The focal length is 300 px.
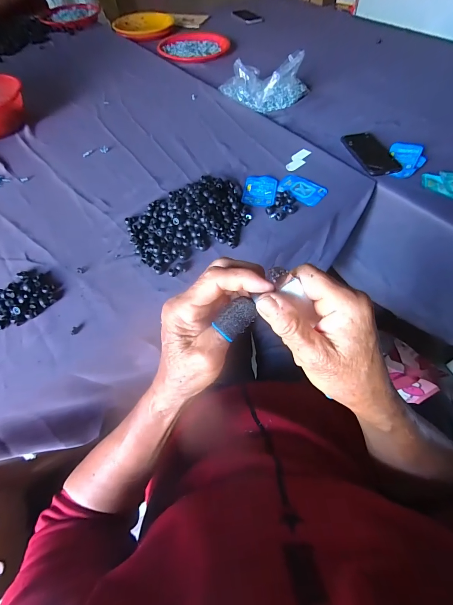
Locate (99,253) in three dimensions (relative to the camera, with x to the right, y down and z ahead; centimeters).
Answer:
(-23.0, -8.8, 54.5)

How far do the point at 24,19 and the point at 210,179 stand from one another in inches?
56.33

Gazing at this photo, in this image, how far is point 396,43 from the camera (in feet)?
3.668

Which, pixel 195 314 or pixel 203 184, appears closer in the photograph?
pixel 195 314

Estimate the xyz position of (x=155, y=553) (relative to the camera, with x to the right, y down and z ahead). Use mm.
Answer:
(-49, 173, 208)

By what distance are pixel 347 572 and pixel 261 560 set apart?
0.054m

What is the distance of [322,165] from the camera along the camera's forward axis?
0.672 metres

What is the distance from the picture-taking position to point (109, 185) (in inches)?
26.11

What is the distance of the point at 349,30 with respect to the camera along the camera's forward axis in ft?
3.832

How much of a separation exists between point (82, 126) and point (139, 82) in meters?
0.291

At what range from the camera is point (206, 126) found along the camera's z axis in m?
0.792

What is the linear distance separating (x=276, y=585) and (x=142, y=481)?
16.4cm

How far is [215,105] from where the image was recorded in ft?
2.785

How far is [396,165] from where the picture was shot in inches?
26.10

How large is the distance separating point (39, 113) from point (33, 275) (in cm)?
65.5

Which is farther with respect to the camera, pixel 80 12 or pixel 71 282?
pixel 80 12

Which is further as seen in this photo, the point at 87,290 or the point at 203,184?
the point at 203,184

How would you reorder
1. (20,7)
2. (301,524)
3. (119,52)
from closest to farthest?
(301,524) → (119,52) → (20,7)

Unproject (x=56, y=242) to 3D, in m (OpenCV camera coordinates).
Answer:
(-0.320, -0.114, 0.566)

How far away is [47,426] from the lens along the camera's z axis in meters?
0.485

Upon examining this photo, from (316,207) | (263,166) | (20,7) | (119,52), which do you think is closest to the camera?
(316,207)

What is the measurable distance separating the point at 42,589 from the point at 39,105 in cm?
113.4

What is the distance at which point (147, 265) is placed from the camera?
520mm
